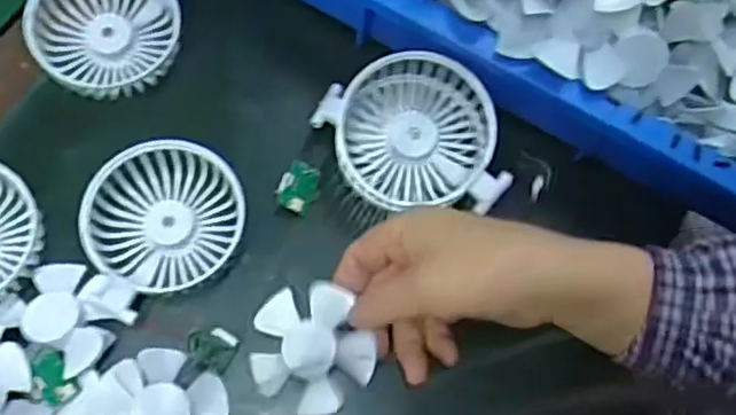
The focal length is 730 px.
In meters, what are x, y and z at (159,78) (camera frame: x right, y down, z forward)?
(-0.133, -0.082, 0.467)

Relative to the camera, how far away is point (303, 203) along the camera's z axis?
0.447 m

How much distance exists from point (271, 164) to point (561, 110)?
0.181 meters

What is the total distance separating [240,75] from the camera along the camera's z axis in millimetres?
475

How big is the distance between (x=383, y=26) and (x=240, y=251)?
0.554 ft

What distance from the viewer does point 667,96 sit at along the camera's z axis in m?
0.421

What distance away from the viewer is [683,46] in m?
0.408

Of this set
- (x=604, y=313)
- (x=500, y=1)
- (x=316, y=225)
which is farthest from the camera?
(x=316, y=225)

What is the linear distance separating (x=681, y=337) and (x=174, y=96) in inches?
12.90

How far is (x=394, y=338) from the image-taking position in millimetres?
414

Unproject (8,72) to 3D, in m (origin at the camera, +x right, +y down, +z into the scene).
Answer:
(-0.231, -0.086, 0.469)

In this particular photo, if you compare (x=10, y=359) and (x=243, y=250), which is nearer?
(x=10, y=359)

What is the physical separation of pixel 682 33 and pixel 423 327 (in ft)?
0.710

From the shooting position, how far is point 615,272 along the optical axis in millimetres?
351

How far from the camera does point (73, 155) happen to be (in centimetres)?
45.8

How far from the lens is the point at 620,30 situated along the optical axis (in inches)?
15.58

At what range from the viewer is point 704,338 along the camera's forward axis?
340 millimetres

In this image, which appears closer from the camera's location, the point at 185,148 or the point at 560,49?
the point at 560,49

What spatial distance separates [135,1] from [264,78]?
0.100m

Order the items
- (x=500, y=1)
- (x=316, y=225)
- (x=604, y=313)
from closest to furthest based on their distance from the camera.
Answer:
(x=604, y=313) → (x=500, y=1) → (x=316, y=225)

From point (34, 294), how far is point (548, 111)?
32.3 centimetres

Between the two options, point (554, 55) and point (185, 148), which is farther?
point (185, 148)

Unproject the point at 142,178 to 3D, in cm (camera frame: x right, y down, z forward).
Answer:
(-13.7, -1.8, 44.4)
